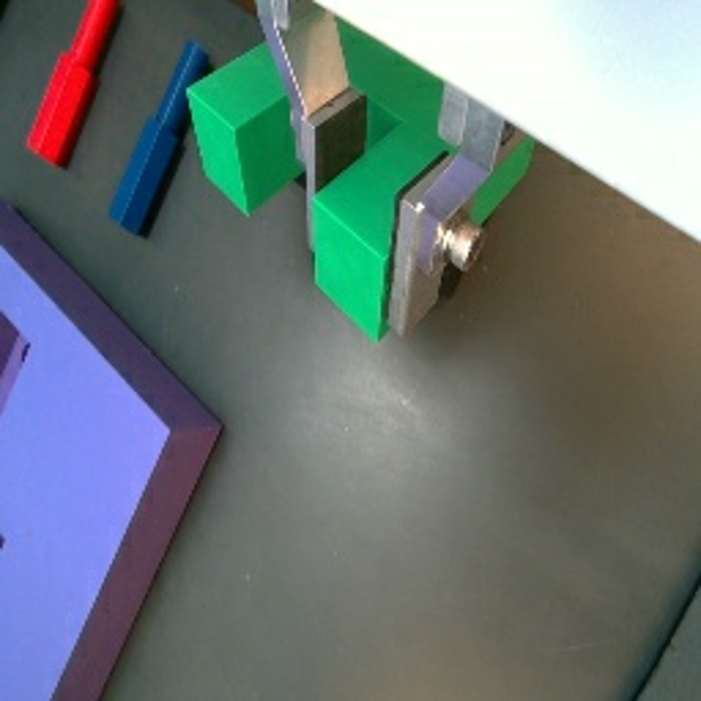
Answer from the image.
red peg (x, y) ... <75, 78>
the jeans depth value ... No jeans visible
distance from camera to the spot at <592, 409> ... 0.213 meters
